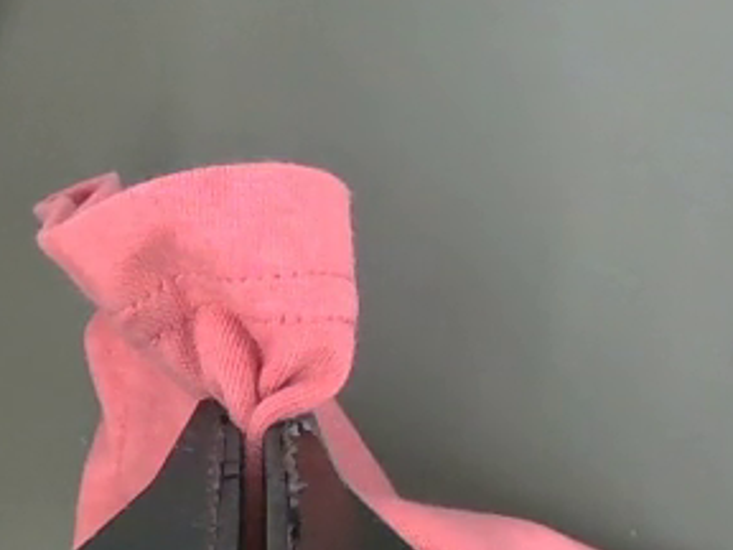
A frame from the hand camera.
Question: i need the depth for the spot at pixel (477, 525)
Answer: 22 cm

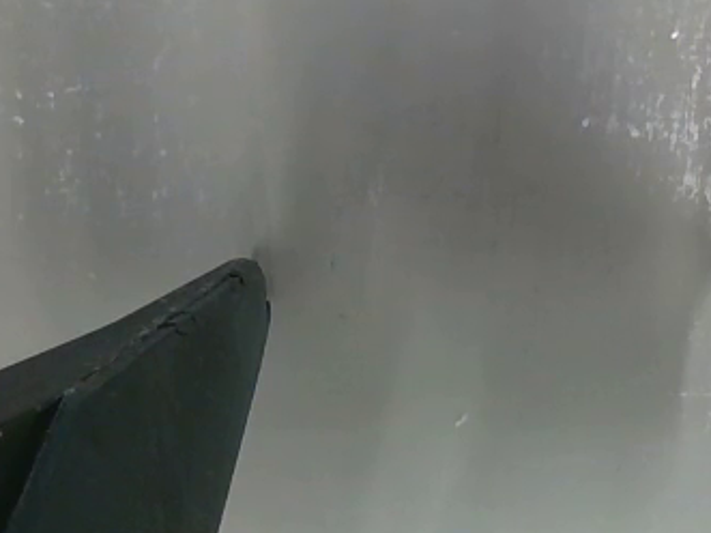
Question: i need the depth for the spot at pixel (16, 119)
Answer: 15 cm

